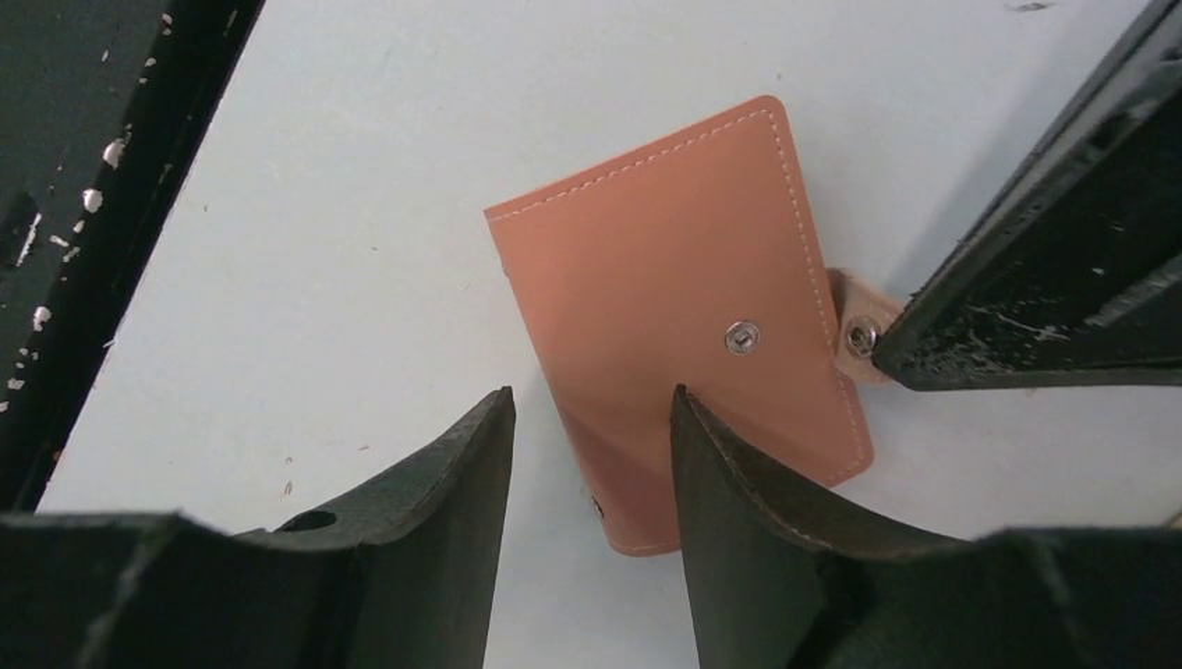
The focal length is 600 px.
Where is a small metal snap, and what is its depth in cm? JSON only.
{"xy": [745, 331], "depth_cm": 14.7}
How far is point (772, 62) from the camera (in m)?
0.158
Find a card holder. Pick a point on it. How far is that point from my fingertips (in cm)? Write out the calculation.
Where the fingertips would meet: pixel (589, 403), depth ≈ 14.9 cm
Card holder: pixel (662, 261), depth ≈ 14.1 cm
Ahead = object depth - fingertip depth = 14.1 - 14.9 = -0.8 cm
Right of the fingertips ≈ 1.7 cm
Down from the fingertips ≈ -3.4 cm
Total distance = √(ahead² + right² + down²) = √((-0.8)² + 1.7² + (-3.4)²) = 3.9 cm
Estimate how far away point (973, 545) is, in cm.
3.7
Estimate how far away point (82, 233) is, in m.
0.145
